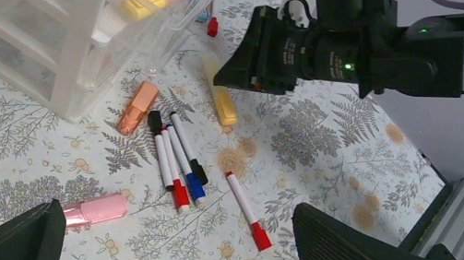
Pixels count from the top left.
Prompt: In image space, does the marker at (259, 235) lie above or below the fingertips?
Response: below

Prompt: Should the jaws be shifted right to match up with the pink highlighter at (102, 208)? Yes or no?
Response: no

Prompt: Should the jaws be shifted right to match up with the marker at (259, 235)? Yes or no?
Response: yes

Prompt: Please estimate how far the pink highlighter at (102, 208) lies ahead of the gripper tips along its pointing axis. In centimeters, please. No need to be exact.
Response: 14 centimeters

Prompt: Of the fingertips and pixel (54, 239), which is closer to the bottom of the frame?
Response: pixel (54, 239)

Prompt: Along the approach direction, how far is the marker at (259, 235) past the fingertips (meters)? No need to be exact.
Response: 0.15 meters

